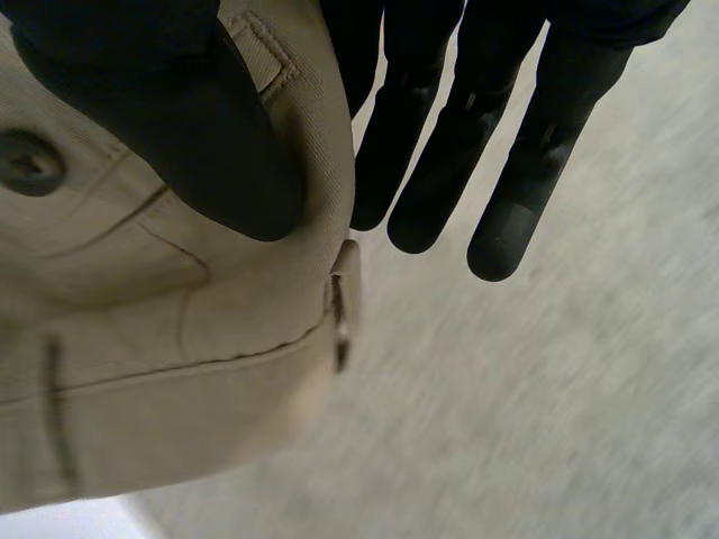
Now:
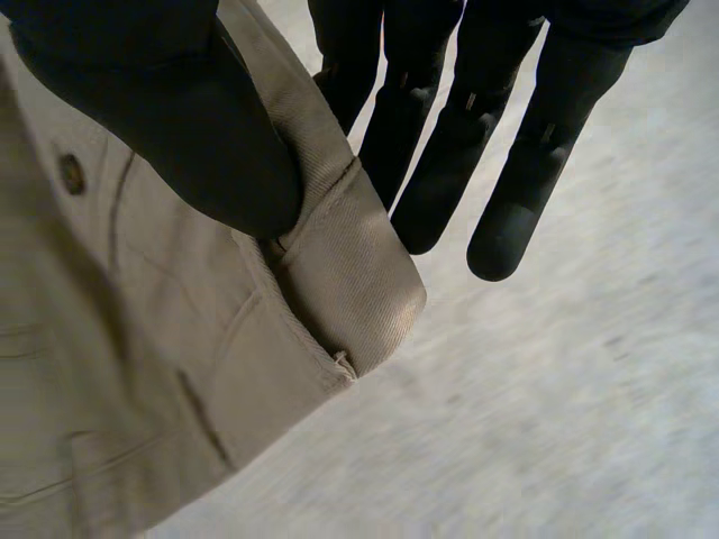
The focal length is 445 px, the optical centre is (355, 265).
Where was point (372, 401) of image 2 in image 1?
[453, 274]
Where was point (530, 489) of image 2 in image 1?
[608, 354]
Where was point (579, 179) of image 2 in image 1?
[691, 27]
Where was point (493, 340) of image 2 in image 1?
[577, 213]
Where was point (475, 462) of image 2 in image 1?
[554, 329]
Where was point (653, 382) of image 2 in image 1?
out of view
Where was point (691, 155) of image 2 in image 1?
out of view
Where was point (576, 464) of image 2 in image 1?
[657, 332]
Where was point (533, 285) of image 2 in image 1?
[624, 154]
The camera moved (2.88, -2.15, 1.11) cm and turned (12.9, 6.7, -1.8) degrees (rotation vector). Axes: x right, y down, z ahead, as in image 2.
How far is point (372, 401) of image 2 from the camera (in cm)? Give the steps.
In image 1: (453, 274)
Lens distortion: small
Corrected for the turn = (453, 274) rotated by (-12.9, -6.7, 1.8) degrees = (400, 378)
Parallax in x = 400 - 372 = 28 px
Pixels from centre = 400 - 355 = 45 px
Depth = (focal length * move right - pixels from centre * move ahead) / parallax = (445 * 2.88 - 45 * 1.11) / 28 = (1281.6 - 49.95) / 28 = 1231.65 / 28 = 44.0 cm
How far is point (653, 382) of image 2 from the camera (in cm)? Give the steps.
In image 1: out of view, so can't triangulate
Estimated depth: about 45.4 cm
